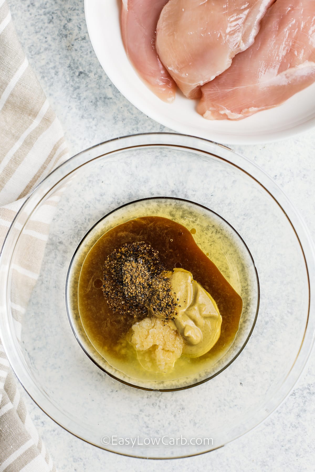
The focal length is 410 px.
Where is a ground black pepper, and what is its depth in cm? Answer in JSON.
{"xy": [137, 282], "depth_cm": 31.2}
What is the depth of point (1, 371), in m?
0.325
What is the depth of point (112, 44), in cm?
31.2
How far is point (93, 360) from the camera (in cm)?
33.8
